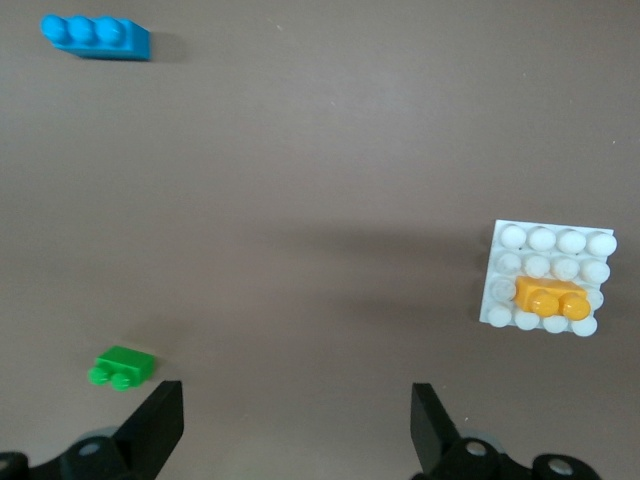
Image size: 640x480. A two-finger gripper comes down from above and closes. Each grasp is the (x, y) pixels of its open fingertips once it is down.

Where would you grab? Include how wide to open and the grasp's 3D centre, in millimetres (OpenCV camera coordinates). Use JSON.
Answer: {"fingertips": [[97, 354], [152, 376]], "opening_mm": 84, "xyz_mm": [-275, 168, 534]}

